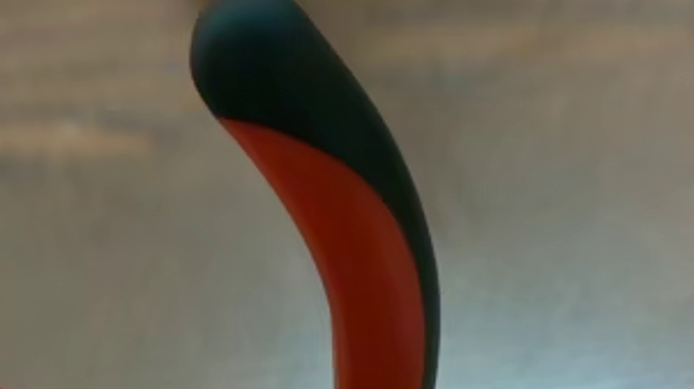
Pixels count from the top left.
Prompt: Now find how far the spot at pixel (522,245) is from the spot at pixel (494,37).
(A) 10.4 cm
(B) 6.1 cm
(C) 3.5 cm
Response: B

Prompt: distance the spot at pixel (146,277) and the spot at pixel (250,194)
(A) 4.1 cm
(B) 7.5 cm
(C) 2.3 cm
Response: A

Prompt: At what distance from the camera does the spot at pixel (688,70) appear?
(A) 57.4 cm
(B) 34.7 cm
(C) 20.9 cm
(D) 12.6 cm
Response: C

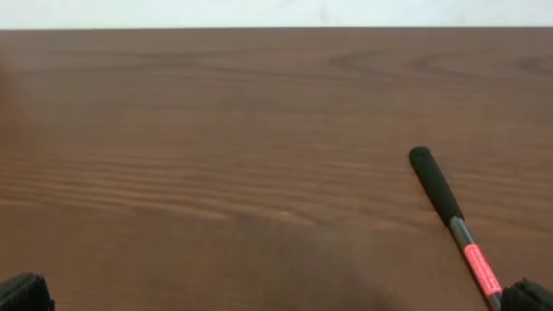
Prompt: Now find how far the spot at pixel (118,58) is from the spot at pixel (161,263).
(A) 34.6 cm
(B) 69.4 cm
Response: A

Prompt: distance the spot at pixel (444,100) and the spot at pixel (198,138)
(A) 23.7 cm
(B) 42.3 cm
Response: A

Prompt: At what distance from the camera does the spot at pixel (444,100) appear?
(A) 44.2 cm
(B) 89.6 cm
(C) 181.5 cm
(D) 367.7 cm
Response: A

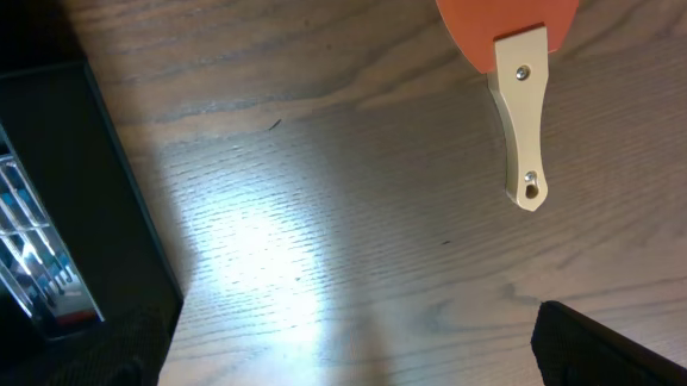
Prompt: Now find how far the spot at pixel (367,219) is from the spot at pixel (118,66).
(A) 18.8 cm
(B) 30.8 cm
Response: A

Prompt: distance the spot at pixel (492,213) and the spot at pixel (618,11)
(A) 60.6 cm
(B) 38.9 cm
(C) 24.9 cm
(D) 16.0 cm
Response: D

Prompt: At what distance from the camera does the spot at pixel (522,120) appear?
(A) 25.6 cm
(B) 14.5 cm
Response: A

